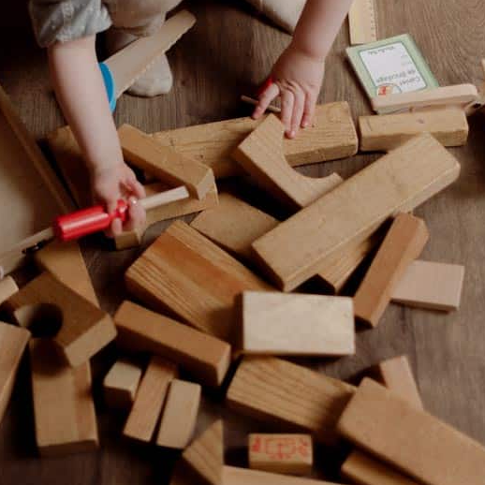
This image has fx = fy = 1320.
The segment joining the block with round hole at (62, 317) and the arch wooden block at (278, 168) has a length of 232 mm.
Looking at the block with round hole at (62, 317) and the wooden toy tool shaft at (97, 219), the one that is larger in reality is the wooden toy tool shaft.
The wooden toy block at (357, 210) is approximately 50 mm in width.
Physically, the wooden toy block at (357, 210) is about 184 mm in length.
